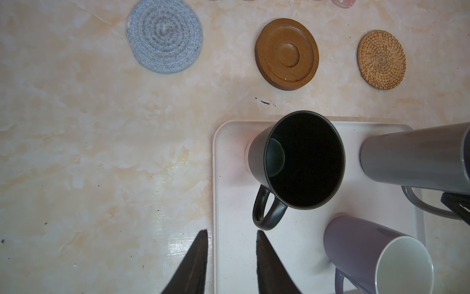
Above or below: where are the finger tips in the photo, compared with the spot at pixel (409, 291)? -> above
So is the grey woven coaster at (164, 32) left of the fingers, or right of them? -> left
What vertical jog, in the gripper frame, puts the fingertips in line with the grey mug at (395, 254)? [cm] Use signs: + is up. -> -13.9
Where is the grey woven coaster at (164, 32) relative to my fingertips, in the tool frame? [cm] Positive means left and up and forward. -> (9.4, 11.6, 22.0)
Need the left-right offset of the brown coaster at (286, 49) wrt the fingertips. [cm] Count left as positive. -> -9.5
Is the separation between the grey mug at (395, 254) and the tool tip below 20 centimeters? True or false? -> false
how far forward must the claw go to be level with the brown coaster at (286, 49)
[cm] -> 24.7
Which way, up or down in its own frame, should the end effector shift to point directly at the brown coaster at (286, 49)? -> up
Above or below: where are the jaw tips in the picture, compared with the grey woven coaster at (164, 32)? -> below
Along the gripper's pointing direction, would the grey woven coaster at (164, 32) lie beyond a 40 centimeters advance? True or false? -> false
